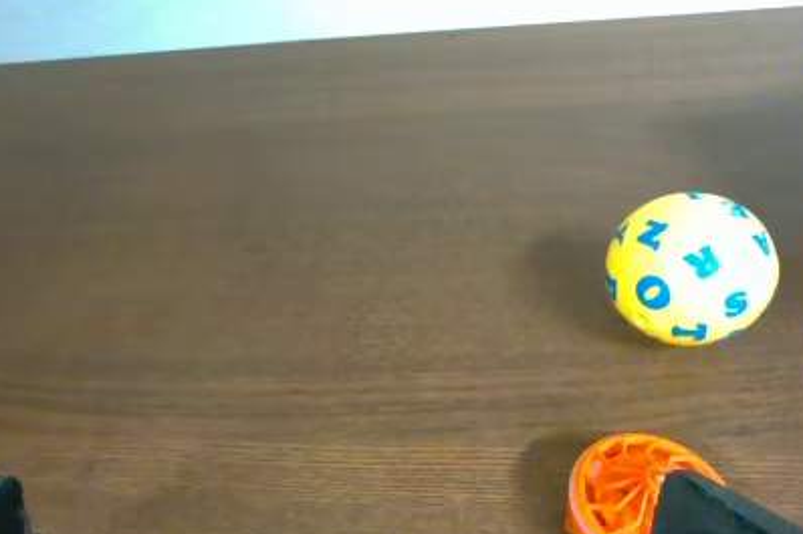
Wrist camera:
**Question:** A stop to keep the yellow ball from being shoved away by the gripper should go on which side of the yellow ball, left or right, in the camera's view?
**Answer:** right

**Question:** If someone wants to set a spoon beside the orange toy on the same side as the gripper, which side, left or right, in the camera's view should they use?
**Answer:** left

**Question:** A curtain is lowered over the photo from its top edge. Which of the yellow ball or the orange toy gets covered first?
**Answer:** the yellow ball

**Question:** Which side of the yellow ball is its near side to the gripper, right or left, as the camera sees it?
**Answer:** left

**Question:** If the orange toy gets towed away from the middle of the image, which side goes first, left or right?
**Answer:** right

